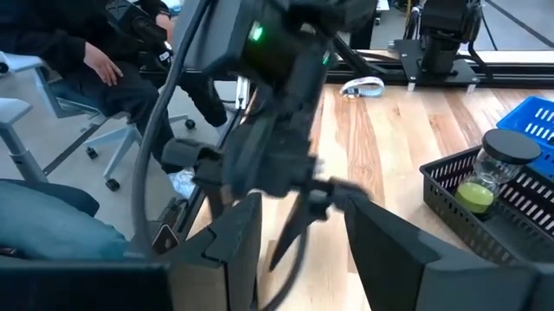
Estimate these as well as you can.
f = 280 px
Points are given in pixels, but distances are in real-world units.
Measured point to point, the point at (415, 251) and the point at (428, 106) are 51 centimetres apart.
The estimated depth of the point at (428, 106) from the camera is 50 centimetres.
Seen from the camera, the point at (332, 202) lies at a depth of 23 centimetres.
